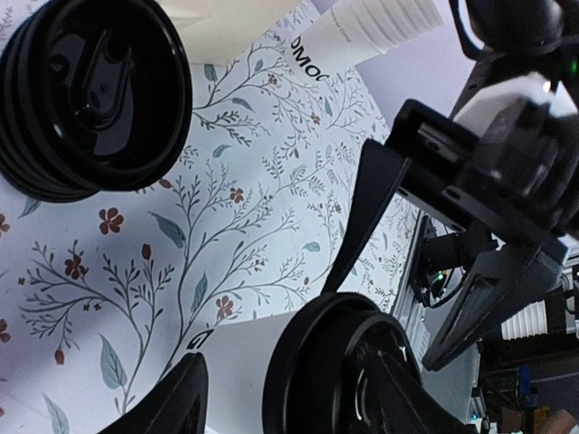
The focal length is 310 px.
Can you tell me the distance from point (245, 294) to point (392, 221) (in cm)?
30.6

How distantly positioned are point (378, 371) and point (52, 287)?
0.158 metres

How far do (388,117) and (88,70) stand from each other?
627 mm

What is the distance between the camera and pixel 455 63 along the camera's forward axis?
502 millimetres

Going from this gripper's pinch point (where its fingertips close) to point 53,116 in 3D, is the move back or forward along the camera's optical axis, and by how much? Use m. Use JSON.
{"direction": "back", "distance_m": 0.020}

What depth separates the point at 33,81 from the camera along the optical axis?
0.065 m

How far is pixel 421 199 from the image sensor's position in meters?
0.156

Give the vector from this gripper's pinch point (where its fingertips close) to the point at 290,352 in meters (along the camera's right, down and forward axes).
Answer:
(0.001, -0.005, 0.002)

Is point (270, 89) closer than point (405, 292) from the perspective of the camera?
Yes

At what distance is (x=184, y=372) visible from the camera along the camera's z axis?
0.253 feet

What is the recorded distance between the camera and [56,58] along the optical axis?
8.2cm

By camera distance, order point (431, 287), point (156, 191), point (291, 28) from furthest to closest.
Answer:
point (431, 287), point (291, 28), point (156, 191)

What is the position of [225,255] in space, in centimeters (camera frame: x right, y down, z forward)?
(-4.4, 3.1, 21.9)

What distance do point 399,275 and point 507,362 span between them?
4.123 metres

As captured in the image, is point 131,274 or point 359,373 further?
point 131,274

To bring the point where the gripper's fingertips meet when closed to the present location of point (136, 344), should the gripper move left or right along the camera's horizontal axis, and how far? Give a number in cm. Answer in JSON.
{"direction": "left", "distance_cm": 8.7}

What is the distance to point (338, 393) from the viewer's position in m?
0.086

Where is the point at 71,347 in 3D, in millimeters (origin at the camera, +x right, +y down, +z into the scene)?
(-113, 71, 125)

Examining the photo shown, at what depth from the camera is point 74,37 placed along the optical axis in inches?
3.47

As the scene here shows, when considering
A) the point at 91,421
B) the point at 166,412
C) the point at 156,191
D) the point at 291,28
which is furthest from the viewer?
the point at 291,28

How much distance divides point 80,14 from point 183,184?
0.454ft

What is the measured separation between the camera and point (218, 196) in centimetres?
22.9

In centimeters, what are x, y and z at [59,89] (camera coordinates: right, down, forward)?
(-8.4, -4.5, 8.6)

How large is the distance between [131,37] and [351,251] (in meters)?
0.143

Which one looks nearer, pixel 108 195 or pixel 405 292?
pixel 108 195

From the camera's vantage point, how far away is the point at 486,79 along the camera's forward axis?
13.2cm

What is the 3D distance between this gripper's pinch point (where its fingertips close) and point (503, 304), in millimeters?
98
